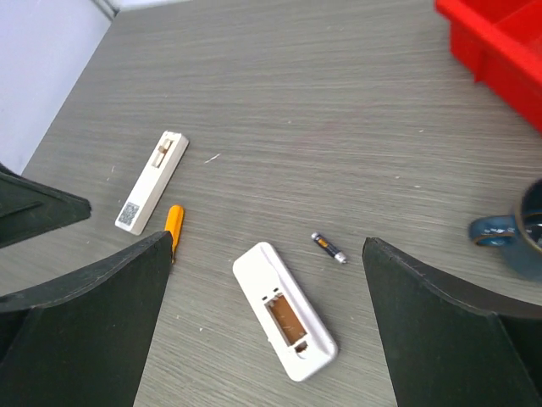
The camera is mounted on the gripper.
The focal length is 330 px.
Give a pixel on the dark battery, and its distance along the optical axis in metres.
<328, 248>, 0.324 m
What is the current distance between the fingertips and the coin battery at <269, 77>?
The camera can't see the coin battery from here.
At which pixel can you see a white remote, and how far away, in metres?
<285, 322>, 0.307 m
